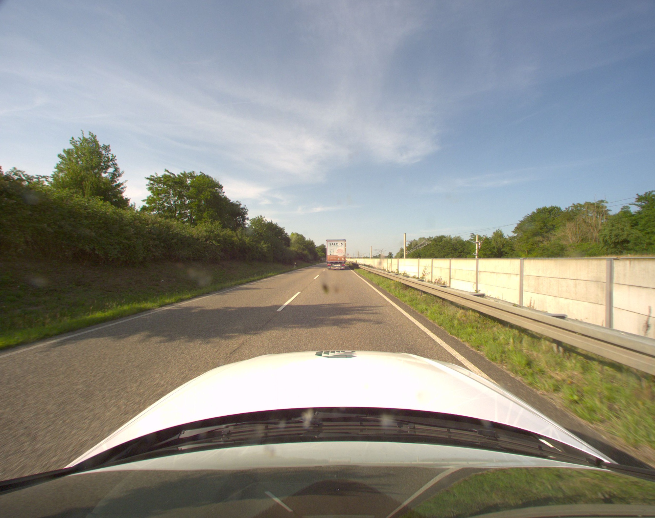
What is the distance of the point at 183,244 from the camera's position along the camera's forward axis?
19.3 meters

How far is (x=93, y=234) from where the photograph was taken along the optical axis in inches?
429

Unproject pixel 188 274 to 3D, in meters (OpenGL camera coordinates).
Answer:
(-9.52, -1.11, -16.31)

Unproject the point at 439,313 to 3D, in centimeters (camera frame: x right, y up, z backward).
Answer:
(283, -146, -649)

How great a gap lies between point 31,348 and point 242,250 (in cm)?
2593

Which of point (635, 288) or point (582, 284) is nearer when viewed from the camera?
point (635, 288)

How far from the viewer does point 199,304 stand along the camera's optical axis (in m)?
8.80

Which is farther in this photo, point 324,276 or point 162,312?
point 324,276

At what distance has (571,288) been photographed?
12.4 meters

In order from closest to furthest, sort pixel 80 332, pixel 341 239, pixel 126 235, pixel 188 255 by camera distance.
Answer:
pixel 80 332 → pixel 126 235 → pixel 188 255 → pixel 341 239

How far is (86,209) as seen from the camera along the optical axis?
13798 mm

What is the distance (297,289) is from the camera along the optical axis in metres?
12.5

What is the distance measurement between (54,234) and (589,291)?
79.1ft

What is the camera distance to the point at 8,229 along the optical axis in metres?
8.95

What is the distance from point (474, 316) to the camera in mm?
5693

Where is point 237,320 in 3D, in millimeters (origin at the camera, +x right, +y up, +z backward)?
(-2436, -1596, -6334)

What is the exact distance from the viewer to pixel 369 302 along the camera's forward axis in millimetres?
8837

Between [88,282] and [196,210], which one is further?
[196,210]

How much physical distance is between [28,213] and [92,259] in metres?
2.95

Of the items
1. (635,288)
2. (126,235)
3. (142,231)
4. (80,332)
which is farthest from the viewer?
(142,231)

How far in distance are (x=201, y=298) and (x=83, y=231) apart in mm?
7710

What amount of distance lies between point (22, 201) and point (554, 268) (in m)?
25.0

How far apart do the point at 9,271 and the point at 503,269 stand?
985 inches
